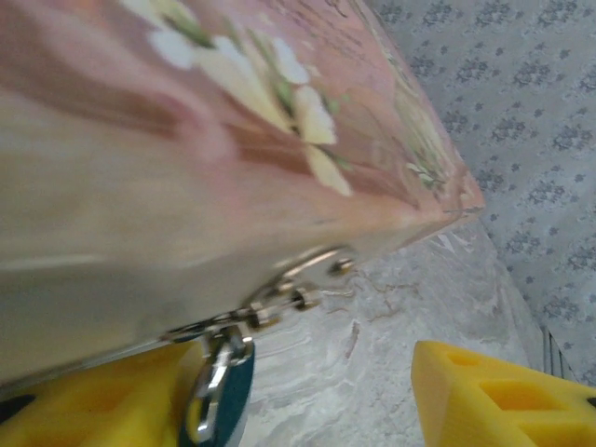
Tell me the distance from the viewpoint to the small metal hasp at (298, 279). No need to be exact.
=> I'd estimate 7 cm.
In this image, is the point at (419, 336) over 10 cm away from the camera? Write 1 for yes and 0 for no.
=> 1
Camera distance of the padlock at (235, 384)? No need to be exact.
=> The depth is 7 cm.
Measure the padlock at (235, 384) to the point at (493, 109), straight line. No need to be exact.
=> roughly 65 cm
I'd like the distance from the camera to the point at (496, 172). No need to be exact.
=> I'd say 60 cm.
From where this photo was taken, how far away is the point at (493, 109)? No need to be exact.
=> Approximately 59 cm.
